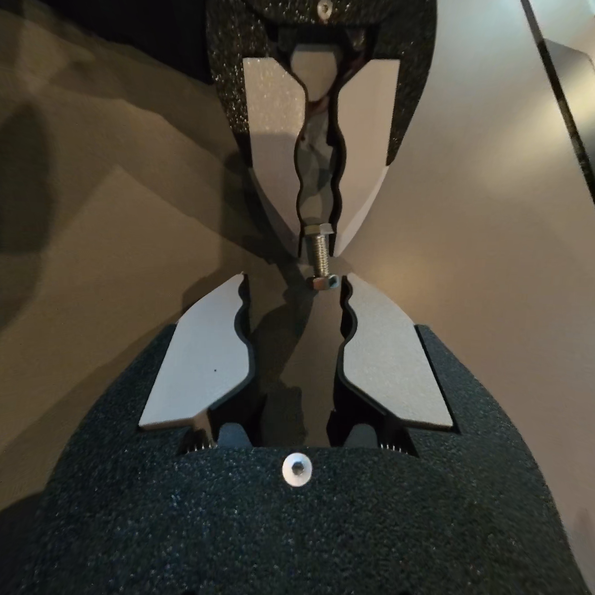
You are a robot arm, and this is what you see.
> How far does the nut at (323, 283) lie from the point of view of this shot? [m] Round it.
0.14
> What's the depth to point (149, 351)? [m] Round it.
0.08
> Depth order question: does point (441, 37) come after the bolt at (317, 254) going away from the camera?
yes
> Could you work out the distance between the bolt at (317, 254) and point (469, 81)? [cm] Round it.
28
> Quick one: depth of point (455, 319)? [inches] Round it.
7
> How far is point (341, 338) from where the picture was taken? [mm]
160
